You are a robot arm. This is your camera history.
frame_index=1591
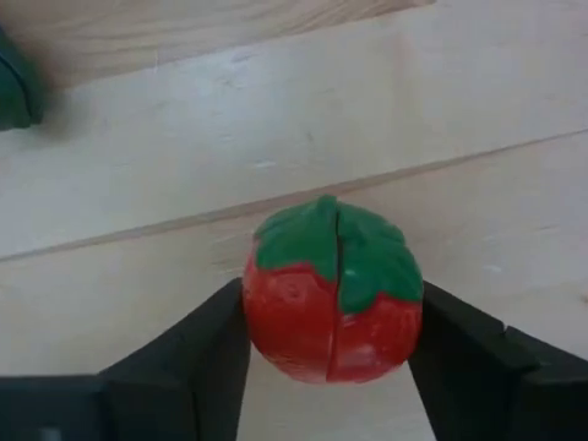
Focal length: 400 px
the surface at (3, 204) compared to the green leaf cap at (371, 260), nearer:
The green leaf cap at (371, 260)
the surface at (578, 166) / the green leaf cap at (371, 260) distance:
0.080 m
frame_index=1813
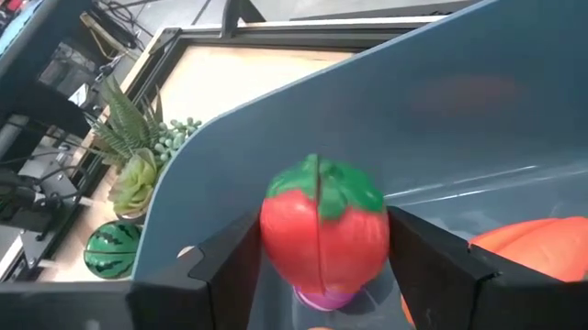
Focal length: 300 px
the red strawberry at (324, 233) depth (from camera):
0.084 m
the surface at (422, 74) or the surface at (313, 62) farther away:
The surface at (313, 62)
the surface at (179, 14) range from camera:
3.091 m
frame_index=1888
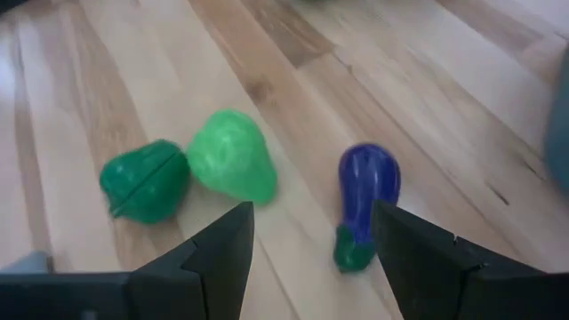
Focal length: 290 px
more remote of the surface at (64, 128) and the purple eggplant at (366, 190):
The surface at (64, 128)
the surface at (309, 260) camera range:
0.173 m
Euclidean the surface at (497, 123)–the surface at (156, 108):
0.256 m
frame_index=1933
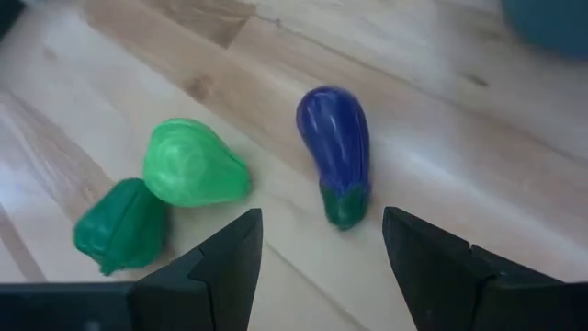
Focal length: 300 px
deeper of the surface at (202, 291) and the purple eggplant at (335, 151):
The purple eggplant at (335, 151)
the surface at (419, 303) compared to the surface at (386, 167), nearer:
The surface at (419, 303)
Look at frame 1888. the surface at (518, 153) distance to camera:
0.179 m
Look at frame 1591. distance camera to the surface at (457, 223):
0.118 m
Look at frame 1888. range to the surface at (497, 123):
0.190 m
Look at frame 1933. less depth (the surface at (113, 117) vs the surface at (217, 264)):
The surface at (217, 264)
